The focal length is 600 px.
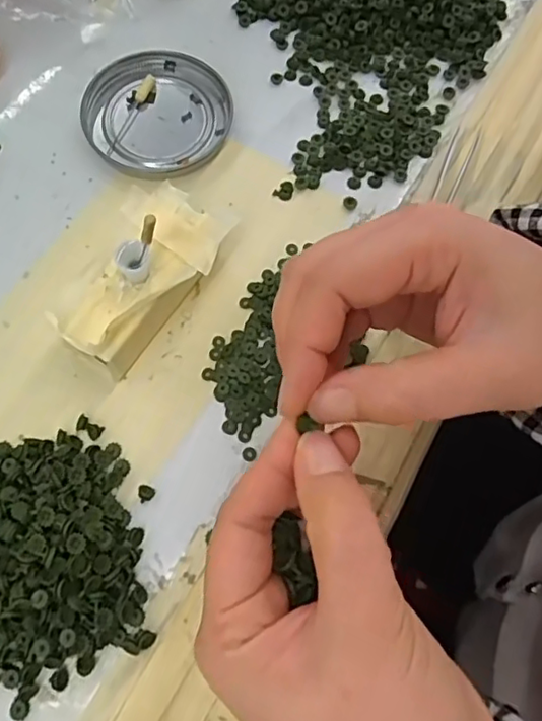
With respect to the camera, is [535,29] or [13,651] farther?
[535,29]

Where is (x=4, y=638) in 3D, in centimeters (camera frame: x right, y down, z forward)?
(-10.2, 10.5, 23.8)

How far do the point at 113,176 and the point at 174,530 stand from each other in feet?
0.572

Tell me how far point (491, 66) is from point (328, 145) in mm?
111

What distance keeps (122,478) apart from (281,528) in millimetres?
82

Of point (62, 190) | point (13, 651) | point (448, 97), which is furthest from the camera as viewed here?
point (448, 97)

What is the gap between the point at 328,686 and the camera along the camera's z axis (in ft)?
0.577

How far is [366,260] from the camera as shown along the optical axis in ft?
0.624

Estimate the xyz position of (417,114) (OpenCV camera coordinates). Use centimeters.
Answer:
(8.1, -13.6, 32.2)

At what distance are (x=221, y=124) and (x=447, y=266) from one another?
176 millimetres

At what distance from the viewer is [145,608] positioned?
24.9 centimetres

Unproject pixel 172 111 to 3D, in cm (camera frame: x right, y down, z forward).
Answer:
(-5.4, -13.8, 31.3)

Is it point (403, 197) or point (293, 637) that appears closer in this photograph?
point (293, 637)

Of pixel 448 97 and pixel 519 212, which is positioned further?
pixel 448 97

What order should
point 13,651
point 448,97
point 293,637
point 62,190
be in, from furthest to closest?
point 448,97, point 62,190, point 13,651, point 293,637

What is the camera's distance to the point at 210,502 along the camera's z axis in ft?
0.862

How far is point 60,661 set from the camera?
0.240m

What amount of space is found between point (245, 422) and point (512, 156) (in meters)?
0.197

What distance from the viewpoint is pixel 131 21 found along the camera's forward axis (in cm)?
32.6

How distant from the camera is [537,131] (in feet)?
1.044

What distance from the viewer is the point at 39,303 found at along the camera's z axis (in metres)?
0.279

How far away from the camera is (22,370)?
270 millimetres

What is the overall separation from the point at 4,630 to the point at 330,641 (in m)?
0.135
